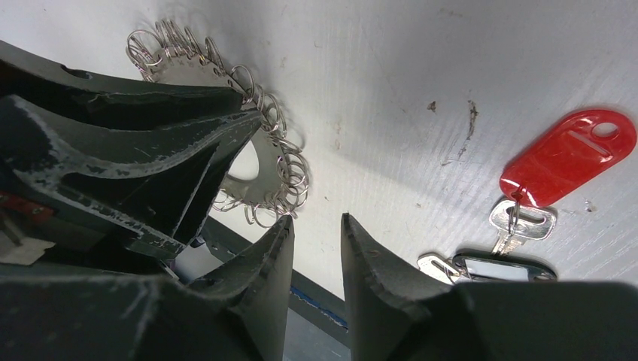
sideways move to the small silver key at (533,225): Right by 10 cm.
